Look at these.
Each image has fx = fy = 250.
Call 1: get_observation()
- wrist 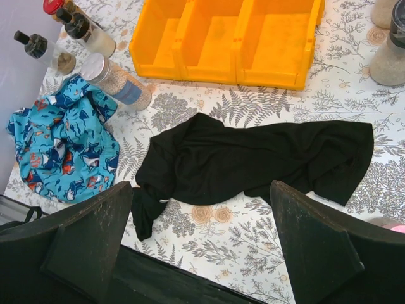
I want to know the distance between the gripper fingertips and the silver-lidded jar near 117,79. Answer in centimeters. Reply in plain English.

I'd put it at 39.6 centimetres.

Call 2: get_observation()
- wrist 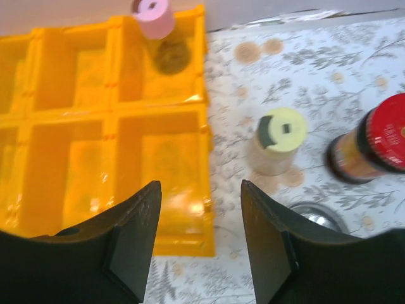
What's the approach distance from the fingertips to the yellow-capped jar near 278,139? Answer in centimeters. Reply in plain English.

It's 8.5 centimetres.

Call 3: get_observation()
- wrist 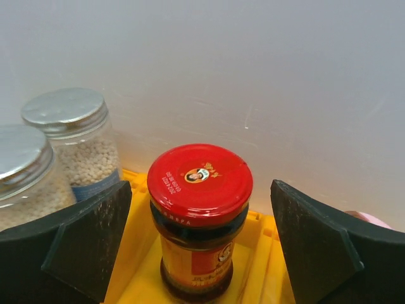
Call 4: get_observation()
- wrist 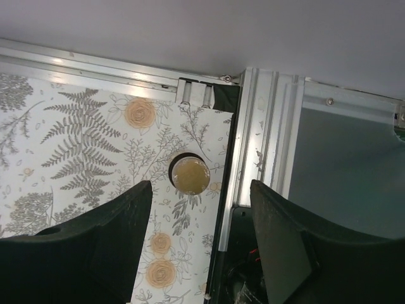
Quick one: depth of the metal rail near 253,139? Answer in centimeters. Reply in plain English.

34.8 centimetres from the camera.

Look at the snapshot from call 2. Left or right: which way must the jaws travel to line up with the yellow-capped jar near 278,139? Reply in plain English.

It's right for the yellow-capped jar near 278,139.

